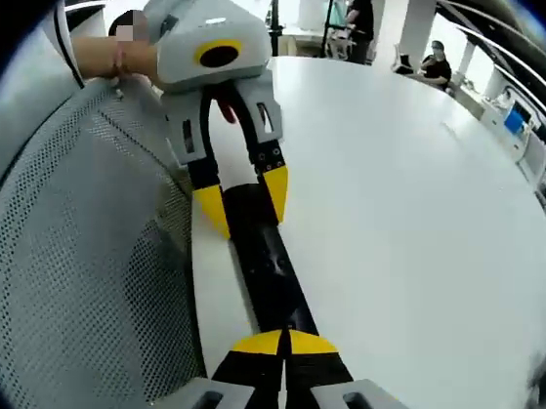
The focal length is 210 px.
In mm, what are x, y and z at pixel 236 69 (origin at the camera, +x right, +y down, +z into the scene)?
(-25, -94, 119)

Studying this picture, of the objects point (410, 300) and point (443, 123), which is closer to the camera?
point (410, 300)

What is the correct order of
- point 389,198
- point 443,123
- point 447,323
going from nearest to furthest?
point 447,323
point 389,198
point 443,123

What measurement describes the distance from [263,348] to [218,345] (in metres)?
0.064

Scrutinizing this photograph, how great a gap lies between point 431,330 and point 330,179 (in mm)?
185

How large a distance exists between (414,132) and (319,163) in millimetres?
243

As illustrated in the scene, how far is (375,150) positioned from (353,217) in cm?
12.9

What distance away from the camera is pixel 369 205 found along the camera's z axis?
0.642 feet

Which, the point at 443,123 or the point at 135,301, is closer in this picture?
the point at 135,301

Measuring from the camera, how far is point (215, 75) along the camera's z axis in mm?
121

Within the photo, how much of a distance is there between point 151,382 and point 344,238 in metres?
0.195

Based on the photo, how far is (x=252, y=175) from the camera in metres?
0.218

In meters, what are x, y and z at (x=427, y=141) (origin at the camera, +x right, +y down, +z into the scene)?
(0.283, -0.130, 0.294)

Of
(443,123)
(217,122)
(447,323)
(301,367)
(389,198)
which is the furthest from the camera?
(443,123)

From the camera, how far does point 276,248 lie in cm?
15.5

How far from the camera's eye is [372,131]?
287mm

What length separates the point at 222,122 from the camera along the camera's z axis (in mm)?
289

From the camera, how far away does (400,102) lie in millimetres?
398

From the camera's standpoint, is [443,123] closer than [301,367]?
No

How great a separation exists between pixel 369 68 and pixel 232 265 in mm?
832

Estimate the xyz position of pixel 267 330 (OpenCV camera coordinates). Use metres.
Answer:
(-0.005, 0.084, 0.120)

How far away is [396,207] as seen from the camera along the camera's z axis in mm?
195

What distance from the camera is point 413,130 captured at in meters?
0.312
